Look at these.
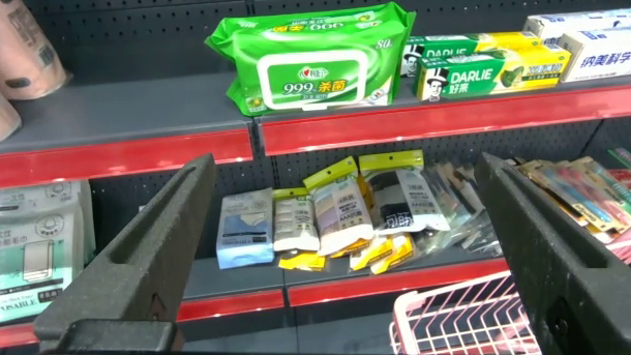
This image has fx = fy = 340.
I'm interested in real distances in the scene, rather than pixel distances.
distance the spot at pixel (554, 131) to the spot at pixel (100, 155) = 1032mm
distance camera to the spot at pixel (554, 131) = 912mm
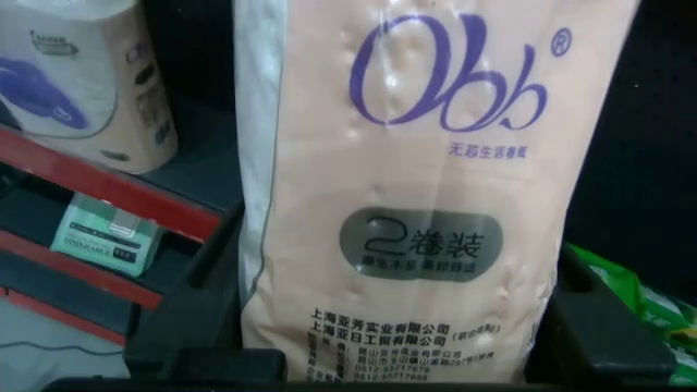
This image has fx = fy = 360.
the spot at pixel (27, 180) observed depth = 755mm
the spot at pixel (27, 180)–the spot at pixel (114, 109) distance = 667mm
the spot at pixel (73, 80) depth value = 276mm
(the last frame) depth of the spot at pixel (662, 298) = 412mm
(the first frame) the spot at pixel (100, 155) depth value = 401mm
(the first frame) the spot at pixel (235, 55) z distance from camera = 346mm
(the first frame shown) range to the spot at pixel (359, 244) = 718mm
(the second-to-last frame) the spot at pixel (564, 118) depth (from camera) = 457mm
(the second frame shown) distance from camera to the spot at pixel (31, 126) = 343mm
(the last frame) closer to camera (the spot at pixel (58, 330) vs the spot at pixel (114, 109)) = the spot at pixel (114, 109)
